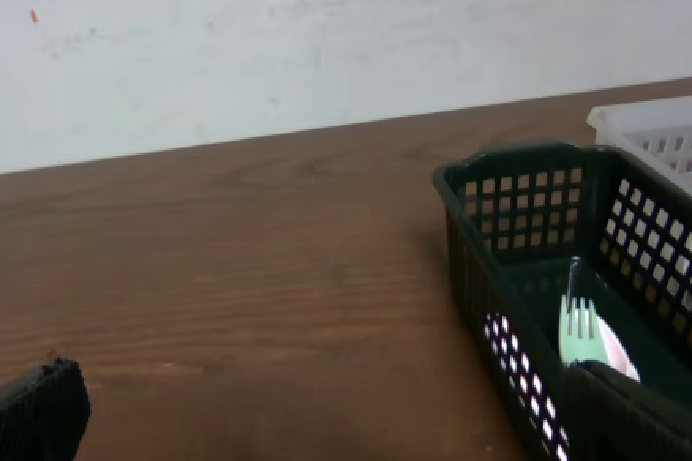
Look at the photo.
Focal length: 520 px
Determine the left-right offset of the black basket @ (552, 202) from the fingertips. 16 cm right
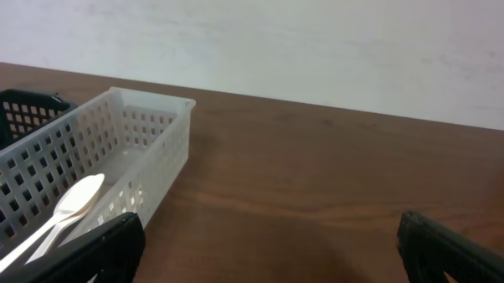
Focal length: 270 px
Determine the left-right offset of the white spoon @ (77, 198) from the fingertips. 20 cm left
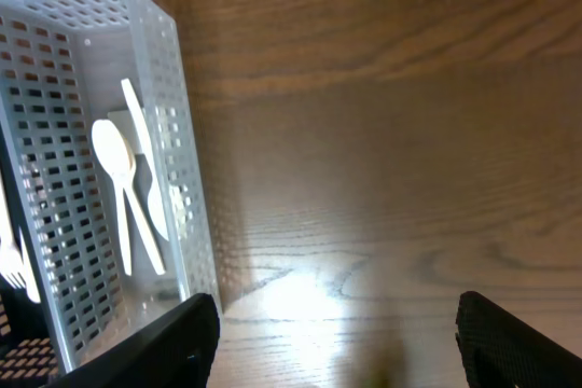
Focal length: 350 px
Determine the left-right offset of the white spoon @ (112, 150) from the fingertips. 22 cm left
